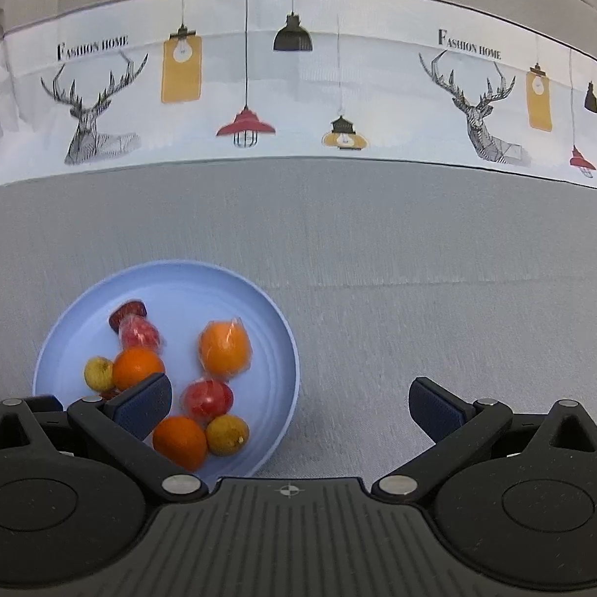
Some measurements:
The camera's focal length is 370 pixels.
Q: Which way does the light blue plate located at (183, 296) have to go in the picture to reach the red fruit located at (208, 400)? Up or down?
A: down
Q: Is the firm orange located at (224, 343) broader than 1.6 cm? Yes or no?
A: yes
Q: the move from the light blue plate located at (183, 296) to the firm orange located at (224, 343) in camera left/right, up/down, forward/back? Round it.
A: right by 4 cm, down by 3 cm and back by 6 cm
